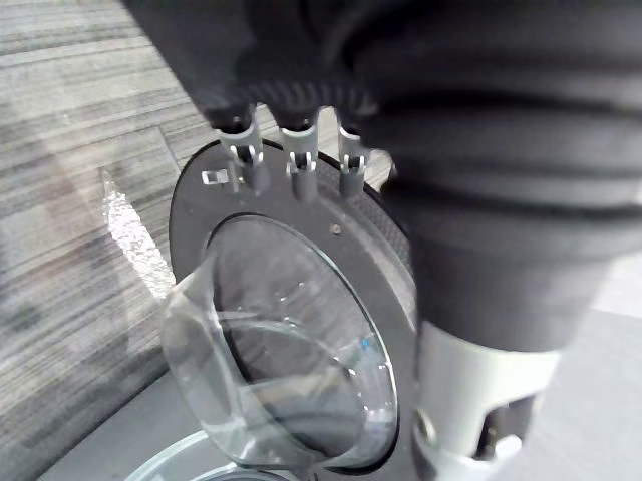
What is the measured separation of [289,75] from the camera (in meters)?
0.07

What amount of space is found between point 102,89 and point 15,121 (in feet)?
0.47

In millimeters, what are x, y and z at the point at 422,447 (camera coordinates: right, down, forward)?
(25, 53, 80)

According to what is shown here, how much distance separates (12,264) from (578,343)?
1.62 metres

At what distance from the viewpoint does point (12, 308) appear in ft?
1.58

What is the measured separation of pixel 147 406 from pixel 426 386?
2.297ft

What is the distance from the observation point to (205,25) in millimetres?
60

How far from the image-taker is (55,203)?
50.9 centimetres

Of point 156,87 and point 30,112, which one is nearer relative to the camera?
point 30,112

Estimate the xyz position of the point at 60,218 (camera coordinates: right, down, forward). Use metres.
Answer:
(-0.459, -0.049, 0.516)

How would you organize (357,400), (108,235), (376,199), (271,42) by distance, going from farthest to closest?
(108,235)
(357,400)
(376,199)
(271,42)

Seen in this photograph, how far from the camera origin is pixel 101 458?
0.52 m

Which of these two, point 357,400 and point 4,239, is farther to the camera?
point 4,239

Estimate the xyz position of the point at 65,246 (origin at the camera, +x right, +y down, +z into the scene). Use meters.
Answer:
(-0.459, -0.003, 0.525)

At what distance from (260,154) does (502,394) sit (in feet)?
0.47

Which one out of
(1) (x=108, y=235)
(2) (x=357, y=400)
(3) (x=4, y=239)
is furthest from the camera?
(1) (x=108, y=235)

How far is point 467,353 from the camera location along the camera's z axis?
0.06m

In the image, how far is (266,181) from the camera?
187 millimetres

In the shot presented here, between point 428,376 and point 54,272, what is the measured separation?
667mm

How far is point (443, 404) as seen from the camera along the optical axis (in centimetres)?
7.2

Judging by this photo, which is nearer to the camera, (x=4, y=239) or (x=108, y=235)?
(x=4, y=239)

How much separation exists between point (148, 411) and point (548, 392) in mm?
1171

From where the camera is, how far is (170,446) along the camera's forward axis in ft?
1.67
